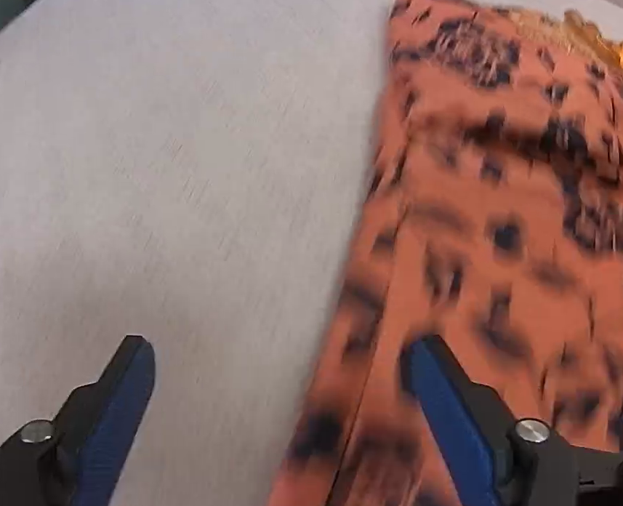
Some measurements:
[INFO] the pale pink quilted bed at <137, 163> distance to camera: 9.2 in
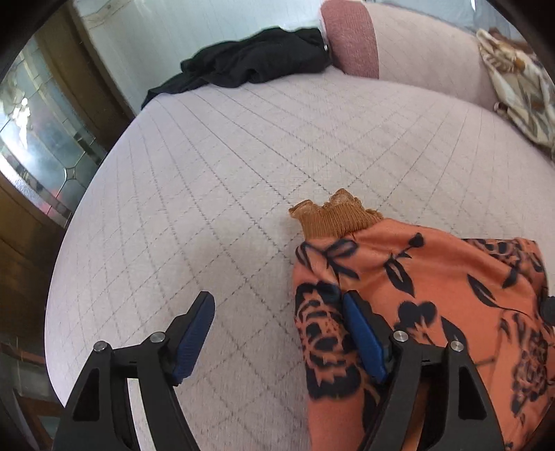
[INFO] the pale quilted couch seat at <225, 173> distance to camera: 9.8 in
